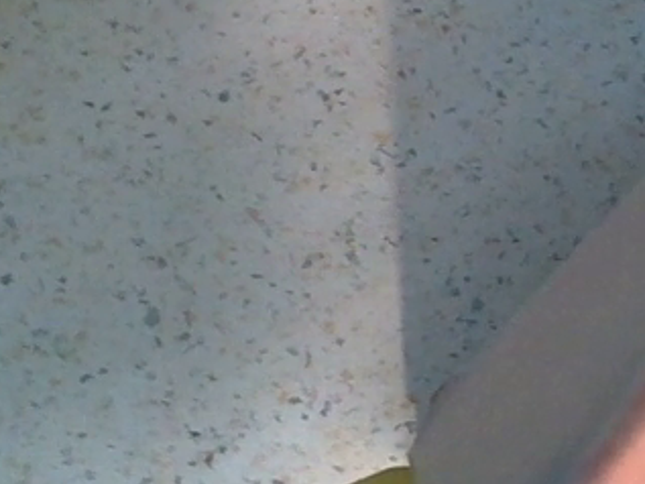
Quick one: depth of point (432, 98)? No need to be exact. Answer in a sentence. That's 22 centimetres.
Find the depth of point (94, 186). No need to be exact. Tell me briefly. Depth: 22 centimetres.
How far apart, point to point, are point (94, 186) and point (350, 283)? No need to be exact. Tell me briefly. Around 7 centimetres.
Taking 50 centimetres as the threshold, is point (86, 363) beyond it from the camera? Nope
